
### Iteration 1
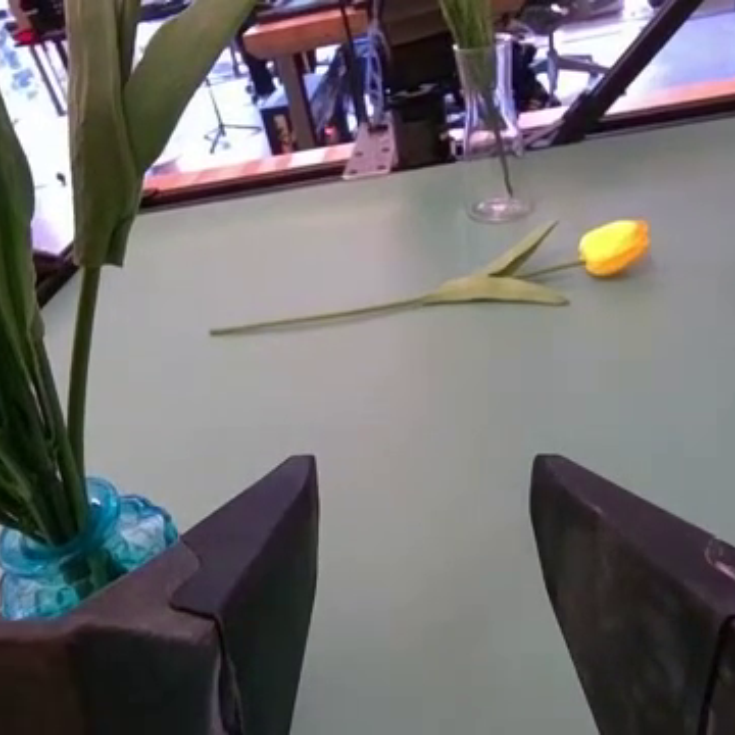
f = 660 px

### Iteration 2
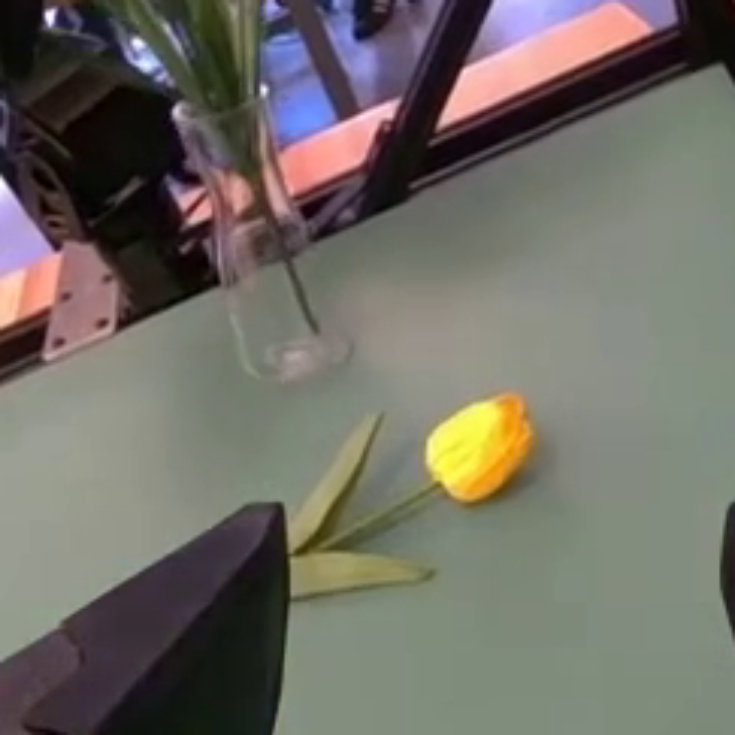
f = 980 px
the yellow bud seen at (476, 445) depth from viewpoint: 0.395 m
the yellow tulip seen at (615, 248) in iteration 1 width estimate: 0.046 m
